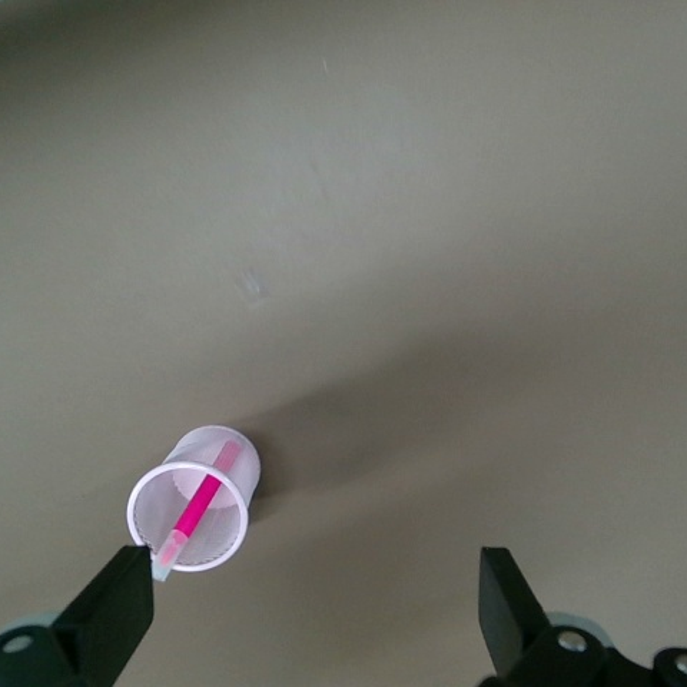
### Distance from the jaw tips to the pink marker along the approach axis (inches)?
Close to 10.8 inches.

### Tell me the sideways distance I'd have to cover to line up with the pink marker. Answer in inches.
Maybe 4.5 inches to the left.

